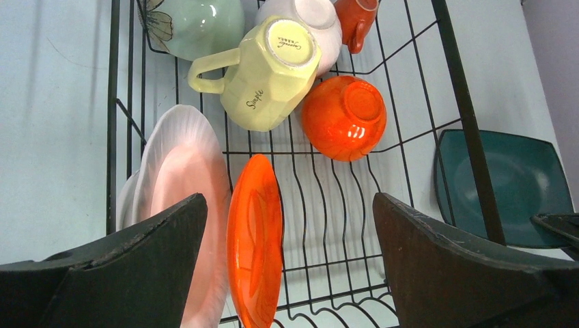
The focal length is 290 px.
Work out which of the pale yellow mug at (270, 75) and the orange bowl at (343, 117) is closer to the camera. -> the pale yellow mug
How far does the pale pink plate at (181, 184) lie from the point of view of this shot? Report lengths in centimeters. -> around 25.0 centimeters
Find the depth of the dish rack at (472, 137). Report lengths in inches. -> around 11.1 inches
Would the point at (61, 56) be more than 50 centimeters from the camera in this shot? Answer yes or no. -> no
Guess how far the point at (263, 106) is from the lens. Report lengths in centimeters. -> around 28.2 centimeters
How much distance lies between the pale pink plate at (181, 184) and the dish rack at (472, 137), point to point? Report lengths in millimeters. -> around 276 millimeters
